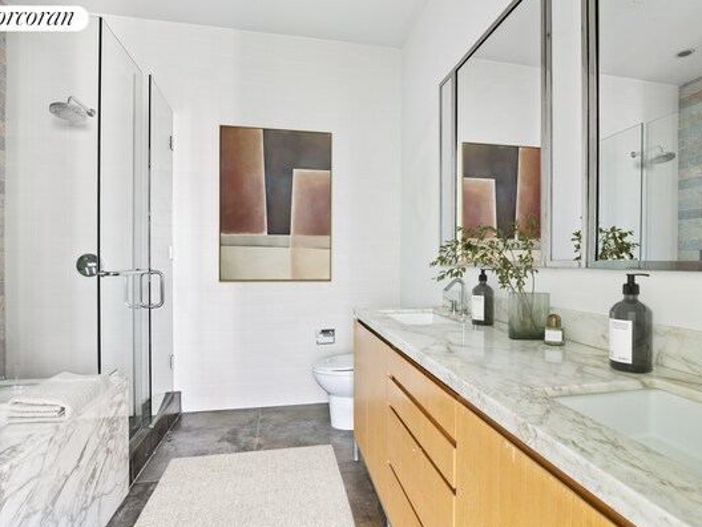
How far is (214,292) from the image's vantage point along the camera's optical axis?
2.94 metres

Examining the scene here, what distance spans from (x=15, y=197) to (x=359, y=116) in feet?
7.19

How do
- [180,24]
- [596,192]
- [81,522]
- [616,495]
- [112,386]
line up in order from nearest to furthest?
[616,495] < [596,192] < [81,522] < [112,386] < [180,24]

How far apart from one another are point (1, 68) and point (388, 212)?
2331 millimetres

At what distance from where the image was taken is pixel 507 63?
1639 millimetres

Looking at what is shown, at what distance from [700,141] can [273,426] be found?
8.53 feet

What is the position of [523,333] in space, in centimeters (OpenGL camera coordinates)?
(59, -24, -132)

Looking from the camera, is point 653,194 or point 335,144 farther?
point 335,144

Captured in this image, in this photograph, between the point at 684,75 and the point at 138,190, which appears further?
the point at 138,190

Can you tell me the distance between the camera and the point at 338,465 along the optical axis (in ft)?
7.04

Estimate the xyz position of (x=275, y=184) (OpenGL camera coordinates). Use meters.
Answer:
(-0.55, 0.59, -2.97)

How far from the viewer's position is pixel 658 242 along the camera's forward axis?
95 centimetres

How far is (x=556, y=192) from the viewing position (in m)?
1.36

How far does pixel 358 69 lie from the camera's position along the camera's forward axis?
10.2ft

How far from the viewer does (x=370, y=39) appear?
3.04 metres

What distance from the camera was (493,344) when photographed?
1.26m

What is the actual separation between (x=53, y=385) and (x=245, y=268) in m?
1.45

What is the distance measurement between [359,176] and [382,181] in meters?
0.19

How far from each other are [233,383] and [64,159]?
5.84 ft

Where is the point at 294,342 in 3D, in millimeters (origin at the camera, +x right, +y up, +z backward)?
(-423, -602, -3047)

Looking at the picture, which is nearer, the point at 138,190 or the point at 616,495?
the point at 616,495

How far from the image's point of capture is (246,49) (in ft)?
9.76

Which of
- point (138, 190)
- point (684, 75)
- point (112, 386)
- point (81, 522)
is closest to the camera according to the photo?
point (684, 75)
